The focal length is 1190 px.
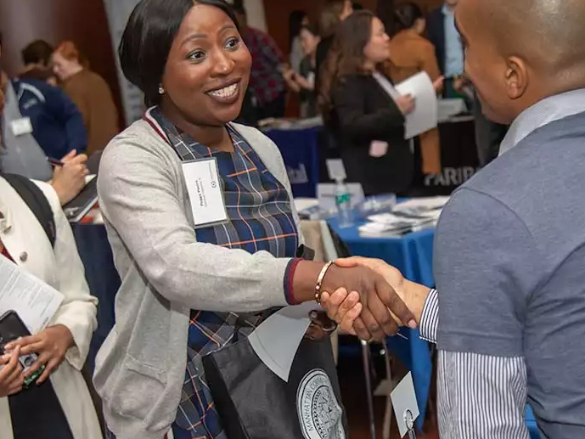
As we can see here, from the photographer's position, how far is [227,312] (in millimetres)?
2074

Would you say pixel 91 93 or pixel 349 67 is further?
pixel 91 93

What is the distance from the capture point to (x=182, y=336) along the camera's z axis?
6.86ft

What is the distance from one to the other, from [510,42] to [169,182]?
0.88 metres

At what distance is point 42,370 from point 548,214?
1634 millimetres

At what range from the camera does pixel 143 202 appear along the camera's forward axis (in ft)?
6.81

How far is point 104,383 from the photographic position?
2.20 meters

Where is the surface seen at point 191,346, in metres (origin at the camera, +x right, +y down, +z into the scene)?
(-0.18, 0.22, 2.12)

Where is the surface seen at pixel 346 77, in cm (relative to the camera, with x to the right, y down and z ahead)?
(29, -77, 646)

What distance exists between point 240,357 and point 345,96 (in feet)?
15.0

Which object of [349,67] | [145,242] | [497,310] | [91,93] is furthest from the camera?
[91,93]

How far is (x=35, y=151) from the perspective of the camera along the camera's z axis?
14.3 feet

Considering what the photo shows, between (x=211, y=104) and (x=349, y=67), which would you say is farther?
(x=349, y=67)

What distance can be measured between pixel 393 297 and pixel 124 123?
1150 centimetres

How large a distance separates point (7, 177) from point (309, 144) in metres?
6.13

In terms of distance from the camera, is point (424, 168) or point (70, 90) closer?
point (424, 168)

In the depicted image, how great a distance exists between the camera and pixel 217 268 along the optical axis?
6.45 feet

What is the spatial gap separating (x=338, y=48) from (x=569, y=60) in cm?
520

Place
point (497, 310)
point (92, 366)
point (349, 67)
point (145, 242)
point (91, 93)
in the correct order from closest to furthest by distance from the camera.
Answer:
point (497, 310) < point (145, 242) < point (92, 366) < point (349, 67) < point (91, 93)

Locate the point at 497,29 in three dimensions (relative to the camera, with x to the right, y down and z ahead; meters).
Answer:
(0.24, -0.22, 1.38)

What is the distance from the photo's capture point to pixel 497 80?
140 cm

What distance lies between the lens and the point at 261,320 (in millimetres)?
2155

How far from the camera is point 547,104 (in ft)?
4.43
